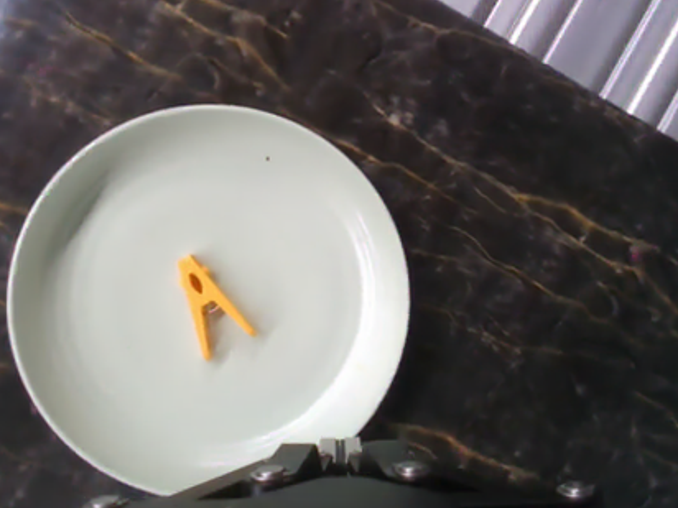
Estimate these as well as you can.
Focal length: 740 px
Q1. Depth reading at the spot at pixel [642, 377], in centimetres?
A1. 42.4 cm.

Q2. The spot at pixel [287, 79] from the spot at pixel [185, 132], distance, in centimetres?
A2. 6.5 cm.

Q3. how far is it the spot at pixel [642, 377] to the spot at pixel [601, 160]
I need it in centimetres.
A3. 12.6 cm.

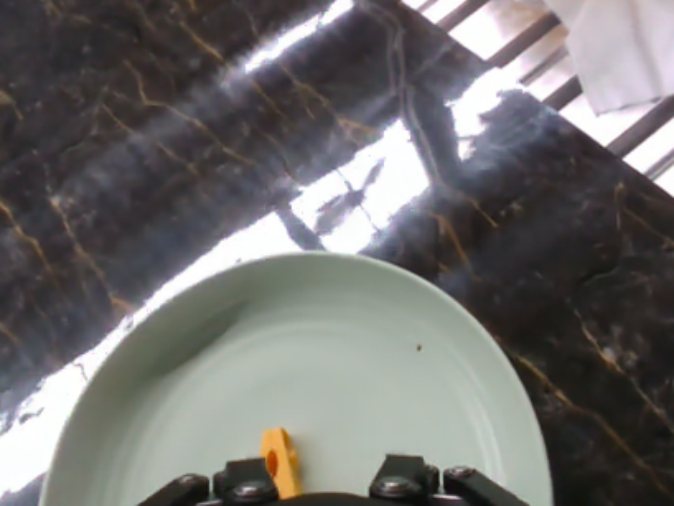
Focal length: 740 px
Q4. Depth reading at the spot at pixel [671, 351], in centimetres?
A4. 29.0 cm.

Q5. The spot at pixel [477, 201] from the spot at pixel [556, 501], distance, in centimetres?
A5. 13.5 cm.

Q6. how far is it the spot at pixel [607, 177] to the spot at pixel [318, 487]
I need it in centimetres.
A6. 18.3 cm.

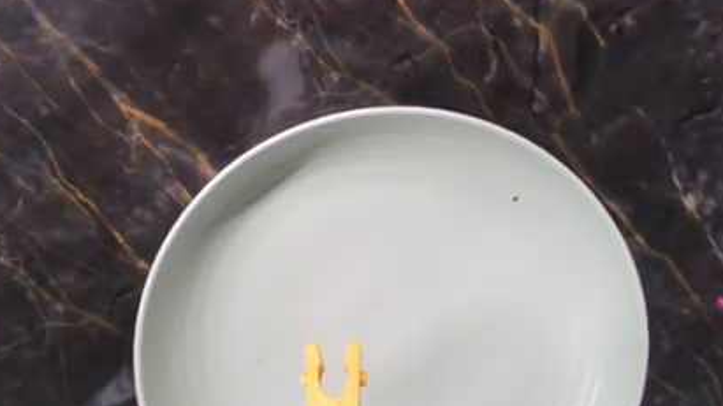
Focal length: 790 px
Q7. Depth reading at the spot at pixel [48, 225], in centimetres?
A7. 31.6 cm.

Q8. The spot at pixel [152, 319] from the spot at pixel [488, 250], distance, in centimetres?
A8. 13.5 cm.

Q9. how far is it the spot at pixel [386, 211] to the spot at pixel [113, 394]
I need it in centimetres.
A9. 13.8 cm.

